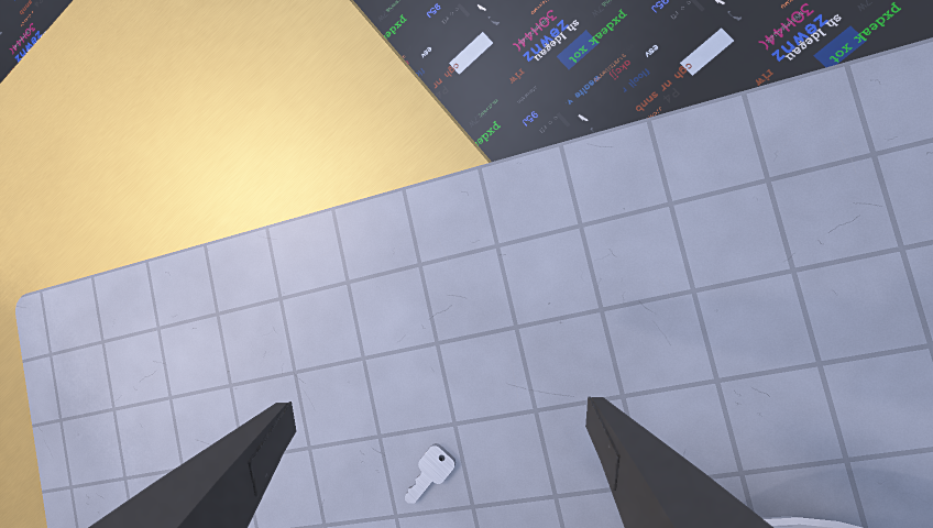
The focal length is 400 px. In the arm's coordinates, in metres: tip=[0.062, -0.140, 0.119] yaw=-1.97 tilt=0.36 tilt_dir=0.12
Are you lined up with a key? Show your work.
Key: pixel (430, 471)
Spot straight below the gripper: (485, 351)
Gap right in the picture ≈ -0.035 m
Gap up in the picture ≈ -0.073 m
Picture right, in the arm's axes = (cos(yaw), sin(yaw)) = (cos(-1.97), sin(-1.97)) = (-0.389, -0.921)
Picture up, in the arm's axes = (-sin(yaw), cos(yaw)) = (0.921, -0.389)
Move = gap right × picture right + gap up × picture up = -0.035 × (-0.389, -0.921) + (-0.073) × (0.921, -0.389) = (-0.054, 0.061) m
Goal = tip + move = (0.062, -0.140) + (-0.054, 0.061) = (0.008, -0.079) m
Length of the move = √((-0.054)² + 0.061²) = 0.081 m
Lined up (within 0.02 m)? 0.081 ≥ 0.02, so no
